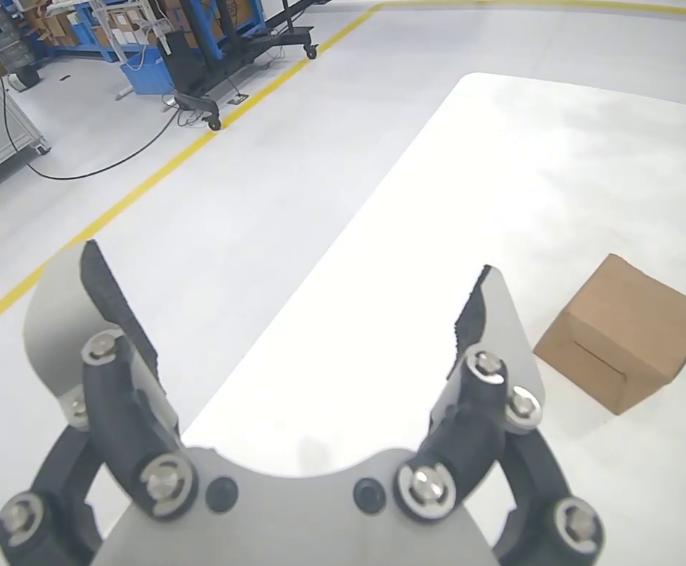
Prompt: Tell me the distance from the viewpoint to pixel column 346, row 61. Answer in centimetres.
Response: 223 centimetres

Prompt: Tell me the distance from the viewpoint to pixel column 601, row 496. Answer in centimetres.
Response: 28 centimetres

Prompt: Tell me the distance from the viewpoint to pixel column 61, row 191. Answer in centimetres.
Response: 182 centimetres

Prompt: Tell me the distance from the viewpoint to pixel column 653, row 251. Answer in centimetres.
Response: 40 centimetres

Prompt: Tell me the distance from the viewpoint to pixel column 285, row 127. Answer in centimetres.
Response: 183 centimetres

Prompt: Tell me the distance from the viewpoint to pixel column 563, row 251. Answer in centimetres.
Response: 42 centimetres

